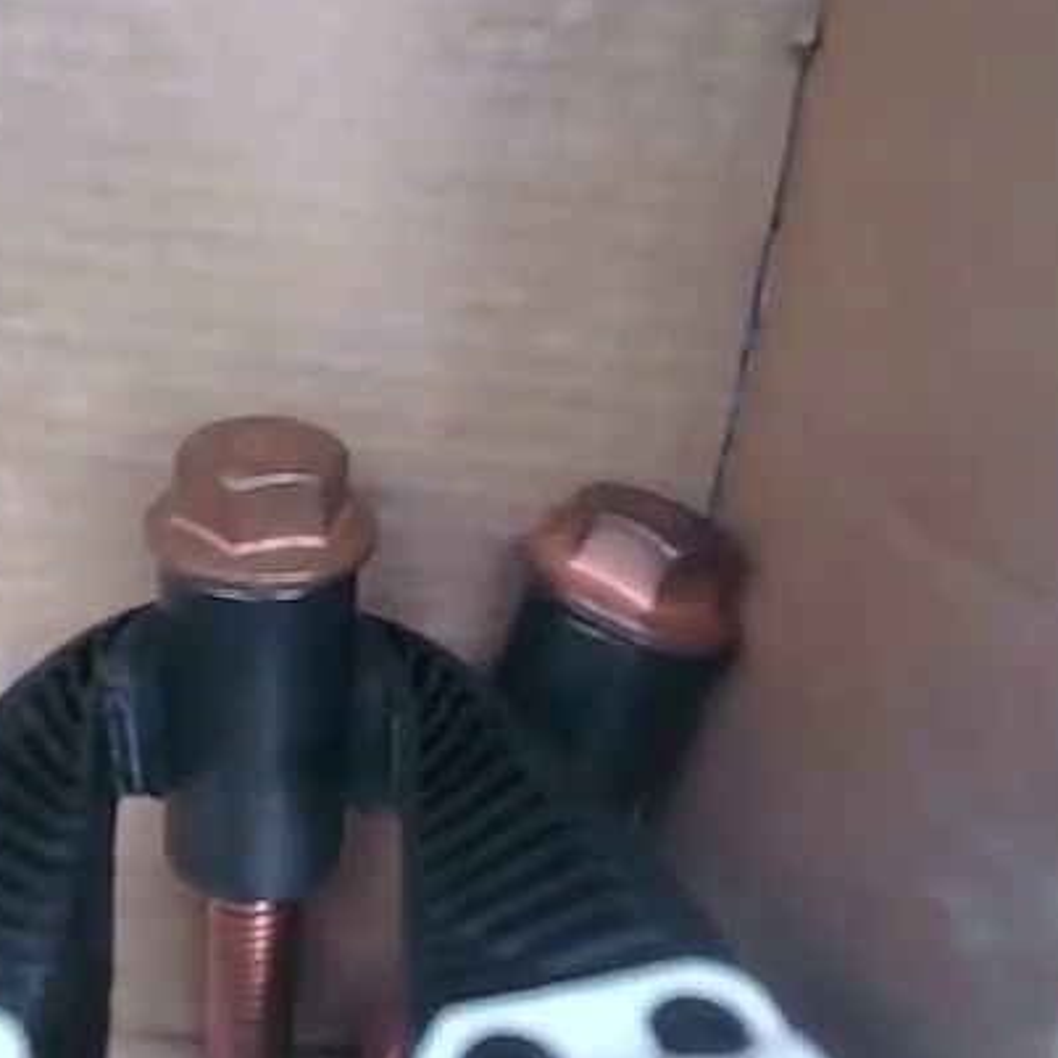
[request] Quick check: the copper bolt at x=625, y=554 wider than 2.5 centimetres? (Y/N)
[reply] N.
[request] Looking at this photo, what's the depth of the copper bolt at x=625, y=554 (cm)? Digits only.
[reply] 11.1
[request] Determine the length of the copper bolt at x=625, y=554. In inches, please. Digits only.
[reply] 0.8
